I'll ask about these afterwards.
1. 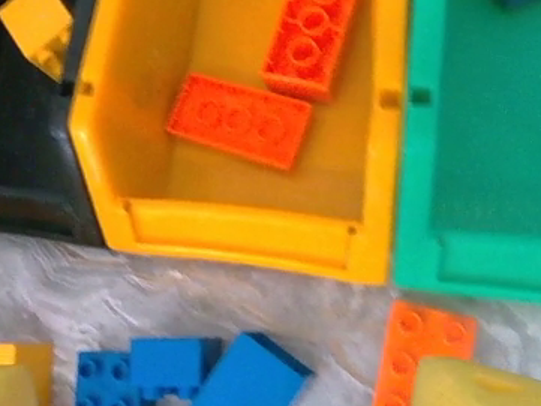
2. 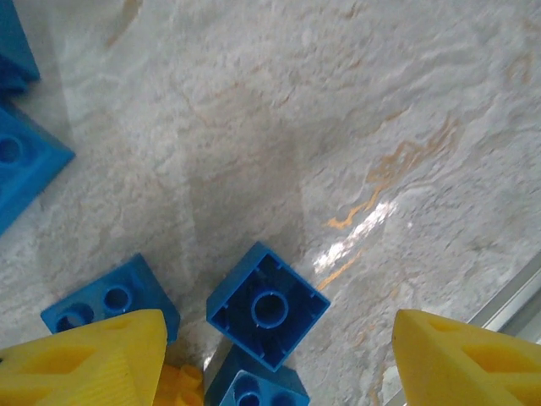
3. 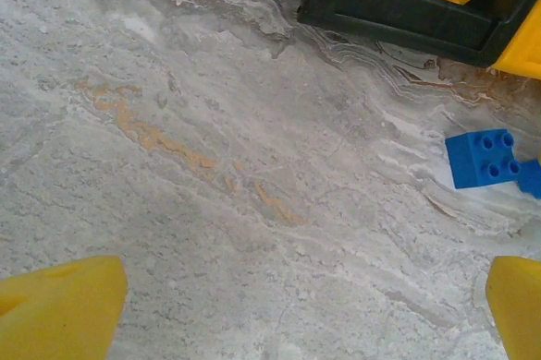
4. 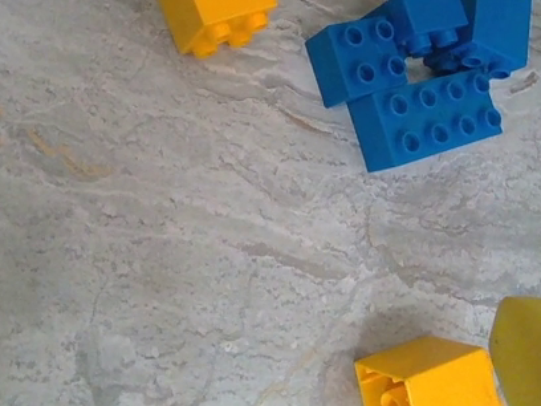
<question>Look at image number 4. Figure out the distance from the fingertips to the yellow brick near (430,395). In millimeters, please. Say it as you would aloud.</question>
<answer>One hundred twenty-seven millimetres</answer>
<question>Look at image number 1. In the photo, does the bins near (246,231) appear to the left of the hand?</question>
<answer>No</answer>
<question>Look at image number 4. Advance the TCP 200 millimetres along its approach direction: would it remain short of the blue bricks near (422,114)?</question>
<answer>No</answer>
